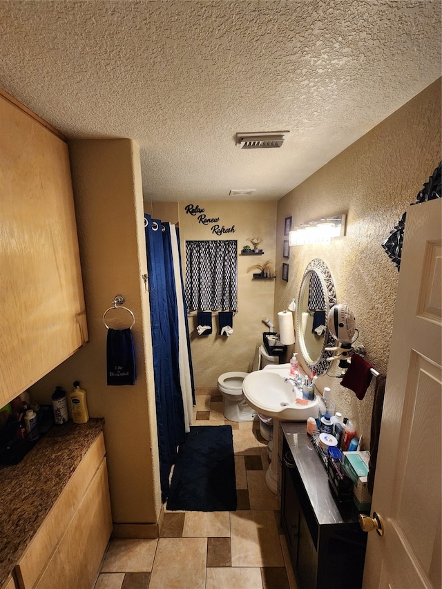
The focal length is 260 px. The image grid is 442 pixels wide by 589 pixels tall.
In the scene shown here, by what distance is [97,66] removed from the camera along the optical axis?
0.75m

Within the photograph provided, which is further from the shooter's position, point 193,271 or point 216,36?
point 193,271

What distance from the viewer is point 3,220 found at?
885mm

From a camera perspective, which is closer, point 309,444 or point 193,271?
point 309,444

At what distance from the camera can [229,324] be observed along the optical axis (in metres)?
3.18

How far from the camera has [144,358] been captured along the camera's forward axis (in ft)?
4.88

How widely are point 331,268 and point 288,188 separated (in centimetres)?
108

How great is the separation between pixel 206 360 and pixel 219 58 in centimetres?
302

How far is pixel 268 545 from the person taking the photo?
5.49 feet

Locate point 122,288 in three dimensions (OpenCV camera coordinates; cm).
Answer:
(-54, -3, 142)

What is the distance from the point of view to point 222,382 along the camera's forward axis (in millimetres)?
2971

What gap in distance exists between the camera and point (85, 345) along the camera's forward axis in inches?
57.7

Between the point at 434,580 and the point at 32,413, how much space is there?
1743 mm

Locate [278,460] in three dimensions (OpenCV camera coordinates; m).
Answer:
(0.44, 1.28, 1.99)

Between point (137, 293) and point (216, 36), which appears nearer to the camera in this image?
point (216, 36)

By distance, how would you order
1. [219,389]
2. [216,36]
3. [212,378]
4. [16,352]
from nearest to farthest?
[216,36]
[16,352]
[219,389]
[212,378]

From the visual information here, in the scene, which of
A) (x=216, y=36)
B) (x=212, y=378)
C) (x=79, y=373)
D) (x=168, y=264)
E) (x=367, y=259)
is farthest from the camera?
(x=212, y=378)

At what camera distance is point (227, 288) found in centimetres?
310

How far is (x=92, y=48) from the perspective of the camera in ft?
2.25

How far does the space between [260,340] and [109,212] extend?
96.1 inches

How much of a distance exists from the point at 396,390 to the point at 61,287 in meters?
1.40

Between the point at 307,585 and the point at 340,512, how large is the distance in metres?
0.51

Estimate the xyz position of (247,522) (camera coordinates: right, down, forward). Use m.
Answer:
(0.19, 1.60, 1.81)
